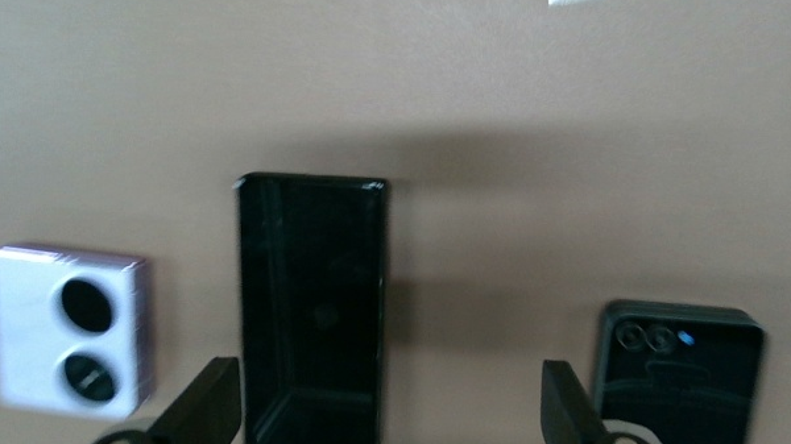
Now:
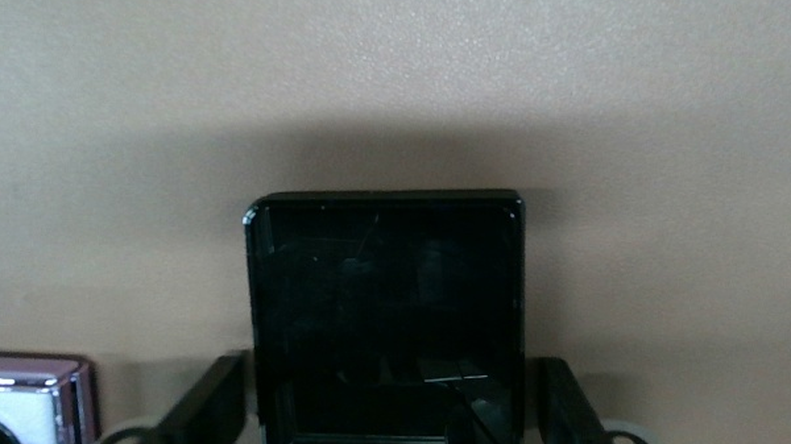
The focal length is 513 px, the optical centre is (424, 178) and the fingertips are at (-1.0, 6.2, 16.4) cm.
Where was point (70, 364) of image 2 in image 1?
[138, 260]
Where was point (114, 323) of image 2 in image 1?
[163, 239]
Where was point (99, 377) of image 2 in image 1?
[153, 269]
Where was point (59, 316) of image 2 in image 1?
[133, 233]
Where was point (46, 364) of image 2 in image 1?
[124, 258]
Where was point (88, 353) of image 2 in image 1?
[148, 256]
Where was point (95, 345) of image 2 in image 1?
[152, 251]
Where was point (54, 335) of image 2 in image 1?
[129, 243]
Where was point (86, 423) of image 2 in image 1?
[145, 292]
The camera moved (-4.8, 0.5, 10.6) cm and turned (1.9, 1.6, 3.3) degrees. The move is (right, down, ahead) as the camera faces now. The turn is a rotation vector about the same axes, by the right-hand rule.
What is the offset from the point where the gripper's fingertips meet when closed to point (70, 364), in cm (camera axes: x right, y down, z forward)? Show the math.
Same point in image 1: (138, 260)
Lens distortion: small
Without the rotation = (138, 260) rotated by (-1.9, -1.6, -3.3) degrees = (123, 296)
Parallax in y = 296 - 364 = -68 px
Pixels from centre = 296 - 178 = 118 px
Depth = (focal length * move down - pixels from centre * move ahead) / parallax = (513 * 0.5 - 118 * 10.6) / (-68) = (256.5 - 1250.8) / (-68) = -994.3 / (-68) = 14.6 cm
Right of the camera: about -10.2 cm
Down from the camera: about 5.4 cm
Offset = (right, down, depth) - fingertips = (-10.2, 5.4, 14.6) - (-1.0, 6.2, 16.4) = (-9.2, -0.8, -1.8) cm
If I closed now, would that point be between the fingertips? no
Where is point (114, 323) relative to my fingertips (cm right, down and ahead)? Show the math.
Same point in image 1: (163, 239)
Lens distortion: small
Without the rotation = (163, 239) rotated by (-1.9, -1.6, -3.3) degrees = (148, 273)
Parallax in y = 273 - 323 = -50 px
Pixels from centre = 273 - 178 = 95 px
Depth = (focal length * move down - pixels from centre * move ahead) / parallax = (513 * 0.5 - 95 * 10.6) / (-50) = (256.5 - 1007) / (-50) = -750.5 / (-50) = 15.0 cm
Right of the camera: about -9.2 cm
Down from the camera: about 4.3 cm
Offset = (right, down, depth) - fingertips = (-9.2, 4.3, 15.0) - (-1.0, 6.2, 16.4) = (-8.2, -1.9, -1.4) cm
If I closed now, would that point be between the fingertips? no
